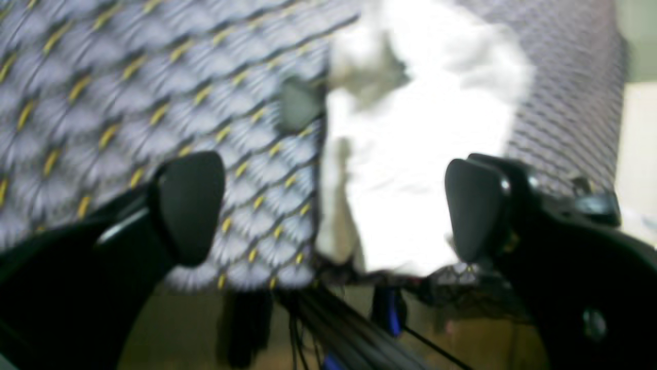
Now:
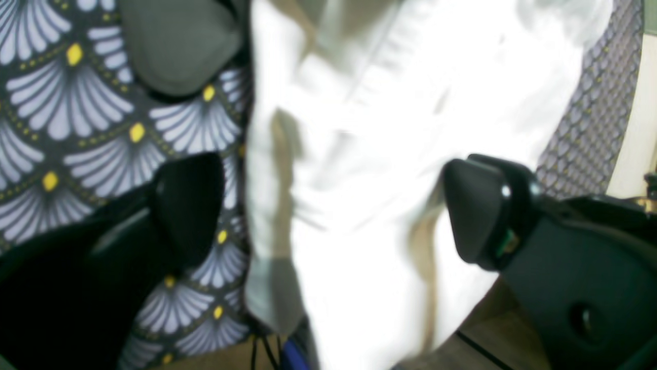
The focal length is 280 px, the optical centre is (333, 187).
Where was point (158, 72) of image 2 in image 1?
[290, 118]
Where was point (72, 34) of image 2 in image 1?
[262, 103]
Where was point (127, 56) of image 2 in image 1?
[279, 112]
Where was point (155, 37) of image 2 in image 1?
[290, 104]
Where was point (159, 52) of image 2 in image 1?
[291, 110]
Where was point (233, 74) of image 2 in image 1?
[319, 120]
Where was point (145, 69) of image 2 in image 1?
[285, 117]
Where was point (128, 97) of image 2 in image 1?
[277, 129]
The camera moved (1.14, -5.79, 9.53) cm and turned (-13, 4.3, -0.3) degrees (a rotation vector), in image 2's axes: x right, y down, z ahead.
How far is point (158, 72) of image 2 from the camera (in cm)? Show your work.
Match in image 1: (290, 118)
Lens distortion: small
Without the rotation = (290, 118) rotated by (13, -4.3, 0.3) degrees = (264, 43)
Disparity in x = 264 - 158 = 106 px
Pixels from centre = 264 - 333 = -69 px
Depth = (focal length * move right - pixels from centre * move ahead) / disparity = (280 * 1.14 - (-69) * 9.53) / 106 = (319.2 - (-657.57)) / 106 = 976.77 / 106 = 9.2 cm
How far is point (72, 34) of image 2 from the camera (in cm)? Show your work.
Match in image 1: (262, 103)
Lens distortion: small
Without the rotation = (262, 103) rotated by (13, -4.3, 0.3) degrees = (231, 24)
Disparity in x = 231 - 72 = 159 px
Pixels from centre = 231 - 333 = -102 px
Depth = (focal length * move right - pixels from centre * move ahead) / disparity = (280 * 1.14 - (-102) * 9.53) / 159 = (319.2 - (-972.06)) / 159 = 1291.26 / 159 = 8.1 cm
